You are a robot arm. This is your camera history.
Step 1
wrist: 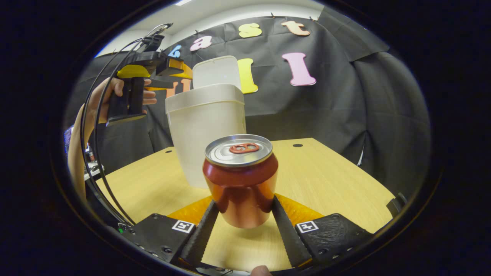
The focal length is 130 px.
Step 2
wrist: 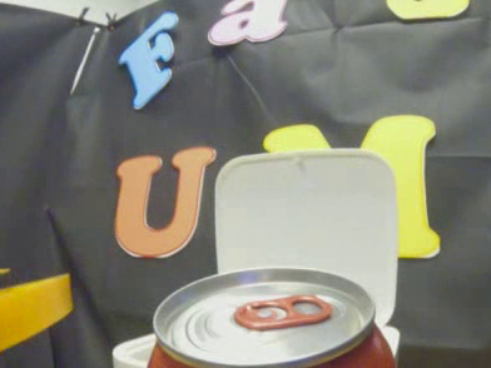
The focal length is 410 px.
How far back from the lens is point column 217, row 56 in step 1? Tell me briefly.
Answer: I'd say 0.692 meters.
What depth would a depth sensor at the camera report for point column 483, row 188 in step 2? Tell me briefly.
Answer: Its depth is about 0.606 meters.
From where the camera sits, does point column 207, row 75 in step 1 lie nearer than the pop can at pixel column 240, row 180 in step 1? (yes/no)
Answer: no
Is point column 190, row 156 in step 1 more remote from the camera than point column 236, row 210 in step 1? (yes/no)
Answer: yes
